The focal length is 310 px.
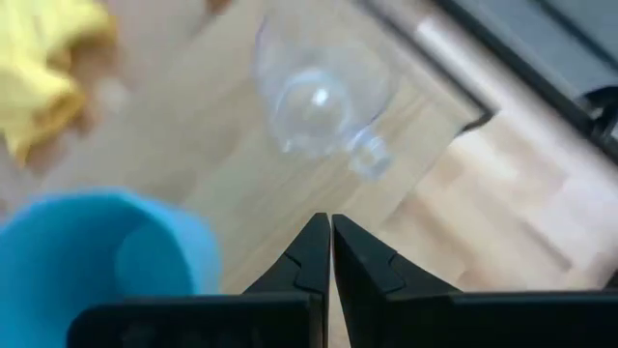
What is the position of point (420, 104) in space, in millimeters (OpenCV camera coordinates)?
(87, -53, 244)

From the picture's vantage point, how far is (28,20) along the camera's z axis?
1.085ft

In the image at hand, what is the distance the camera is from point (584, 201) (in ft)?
1.33

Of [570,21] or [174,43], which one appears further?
[570,21]

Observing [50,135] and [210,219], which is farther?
[50,135]

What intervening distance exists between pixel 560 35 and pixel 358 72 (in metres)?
0.39

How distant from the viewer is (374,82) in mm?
243

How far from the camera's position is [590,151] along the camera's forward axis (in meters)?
0.42

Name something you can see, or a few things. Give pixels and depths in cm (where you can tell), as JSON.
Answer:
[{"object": "blue mug", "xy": [98, 252], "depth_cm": 18.0}, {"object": "clear glass mug", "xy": [319, 92]}]

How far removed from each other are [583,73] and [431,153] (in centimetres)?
37.3

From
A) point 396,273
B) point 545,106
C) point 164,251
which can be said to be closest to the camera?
point 396,273

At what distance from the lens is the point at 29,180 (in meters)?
0.35

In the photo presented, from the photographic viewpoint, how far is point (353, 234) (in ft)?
0.29

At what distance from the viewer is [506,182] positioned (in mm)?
401

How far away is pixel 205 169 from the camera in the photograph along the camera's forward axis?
225 mm

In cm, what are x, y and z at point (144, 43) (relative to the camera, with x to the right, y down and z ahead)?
(-20.0, -15.8, 38.3)

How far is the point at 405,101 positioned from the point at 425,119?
2.1 cm

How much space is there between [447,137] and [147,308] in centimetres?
24.8
